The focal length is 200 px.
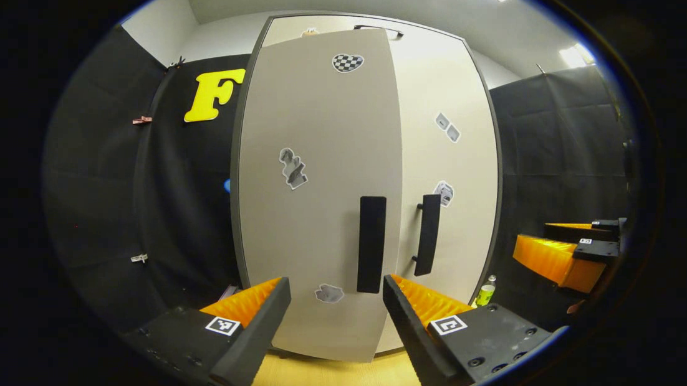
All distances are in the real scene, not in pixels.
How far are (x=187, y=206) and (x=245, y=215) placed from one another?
0.658 metres

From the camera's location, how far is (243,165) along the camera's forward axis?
0.288 metres

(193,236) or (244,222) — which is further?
(193,236)

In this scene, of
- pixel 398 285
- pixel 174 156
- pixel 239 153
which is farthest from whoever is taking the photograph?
pixel 174 156

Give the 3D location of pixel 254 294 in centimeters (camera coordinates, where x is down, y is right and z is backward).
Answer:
(8.0, -6.0, -11.1)

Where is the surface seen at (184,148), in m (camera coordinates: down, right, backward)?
(-0.219, -0.713, -0.661)

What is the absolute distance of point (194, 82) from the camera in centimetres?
63.7

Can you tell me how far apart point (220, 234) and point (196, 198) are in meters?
0.213

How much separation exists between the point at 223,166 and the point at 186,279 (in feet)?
2.251

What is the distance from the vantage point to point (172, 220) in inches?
25.65

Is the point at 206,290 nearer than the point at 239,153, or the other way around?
the point at 239,153

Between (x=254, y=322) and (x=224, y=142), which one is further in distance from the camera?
(x=224, y=142)

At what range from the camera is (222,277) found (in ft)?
2.451

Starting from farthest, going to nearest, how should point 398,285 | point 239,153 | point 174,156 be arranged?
point 174,156 → point 239,153 → point 398,285

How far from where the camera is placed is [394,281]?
0.137m

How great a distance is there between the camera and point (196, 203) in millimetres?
698

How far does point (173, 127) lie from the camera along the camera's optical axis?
625mm

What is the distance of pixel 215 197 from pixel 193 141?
0.314 meters

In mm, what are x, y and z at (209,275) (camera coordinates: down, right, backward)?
(465, -643, -725)

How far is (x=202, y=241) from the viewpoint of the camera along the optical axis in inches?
28.02

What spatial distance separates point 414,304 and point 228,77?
111.8 centimetres

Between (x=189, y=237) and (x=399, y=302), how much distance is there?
0.950 meters

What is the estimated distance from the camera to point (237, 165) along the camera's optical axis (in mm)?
292
